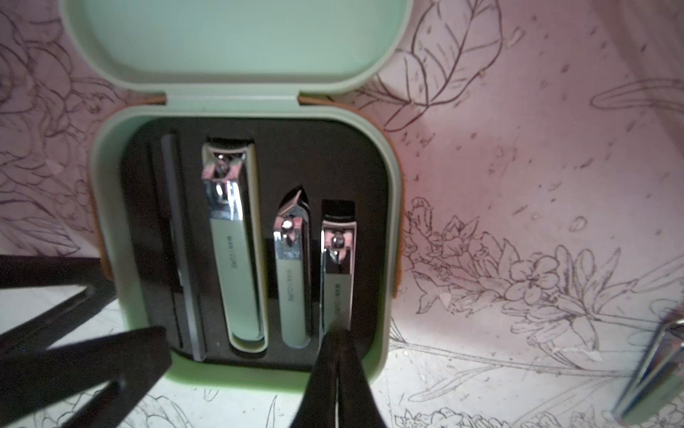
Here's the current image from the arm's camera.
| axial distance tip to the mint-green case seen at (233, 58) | 0.03 m |
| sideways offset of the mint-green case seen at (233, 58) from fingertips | left 0.04 m |
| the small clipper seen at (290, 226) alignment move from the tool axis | left 0.02 m, up 0.04 m |
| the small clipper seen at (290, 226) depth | 0.09 m |
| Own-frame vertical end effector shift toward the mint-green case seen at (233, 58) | up |
